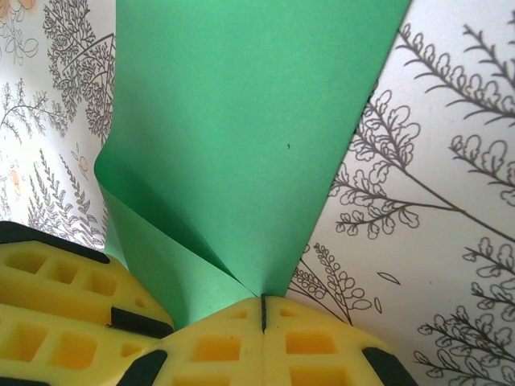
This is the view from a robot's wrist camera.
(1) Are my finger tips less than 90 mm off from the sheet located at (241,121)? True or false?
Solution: True
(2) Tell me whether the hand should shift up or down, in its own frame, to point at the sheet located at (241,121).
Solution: Up
